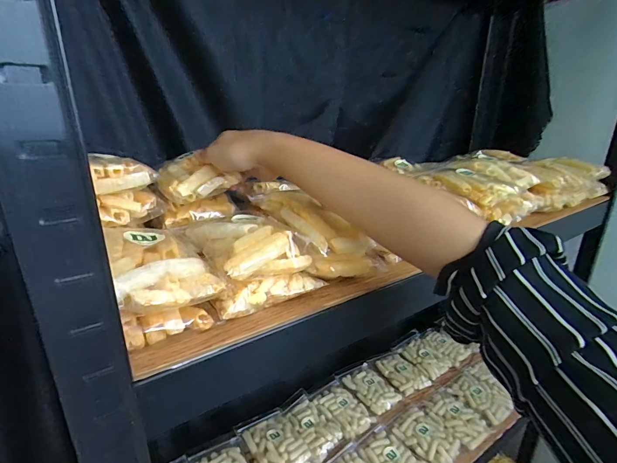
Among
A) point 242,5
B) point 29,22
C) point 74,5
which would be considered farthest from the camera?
point 242,5

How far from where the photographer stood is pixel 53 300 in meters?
0.170

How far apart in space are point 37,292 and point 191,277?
3.42 inches

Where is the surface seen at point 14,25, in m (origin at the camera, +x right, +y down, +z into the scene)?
(-0.114, -0.080, 0.134)

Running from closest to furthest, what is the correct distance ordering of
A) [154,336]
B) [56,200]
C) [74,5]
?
[56,200] → [154,336] → [74,5]

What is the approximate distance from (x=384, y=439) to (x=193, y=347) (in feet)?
1.882

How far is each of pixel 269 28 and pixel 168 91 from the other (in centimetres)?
17.5

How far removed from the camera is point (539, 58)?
29.78 inches

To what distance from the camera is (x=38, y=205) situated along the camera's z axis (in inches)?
6.16

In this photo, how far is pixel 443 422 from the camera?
70.4 cm

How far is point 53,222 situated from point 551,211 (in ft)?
2.105

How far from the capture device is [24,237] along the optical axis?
15.9cm

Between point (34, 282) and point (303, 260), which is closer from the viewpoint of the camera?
point (34, 282)

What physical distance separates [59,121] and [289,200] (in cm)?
21.9

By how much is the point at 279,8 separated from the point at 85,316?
1.638 ft

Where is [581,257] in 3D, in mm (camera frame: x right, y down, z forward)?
(595, 56, 750)

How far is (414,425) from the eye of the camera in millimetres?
684

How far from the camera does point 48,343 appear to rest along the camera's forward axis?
0.173 meters

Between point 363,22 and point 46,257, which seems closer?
point 46,257

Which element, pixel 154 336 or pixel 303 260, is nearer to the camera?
pixel 154 336

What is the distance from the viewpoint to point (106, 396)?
19.7 centimetres

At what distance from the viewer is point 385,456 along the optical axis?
62.1 centimetres

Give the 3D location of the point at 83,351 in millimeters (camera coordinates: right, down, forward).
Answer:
(-121, 64, 185)
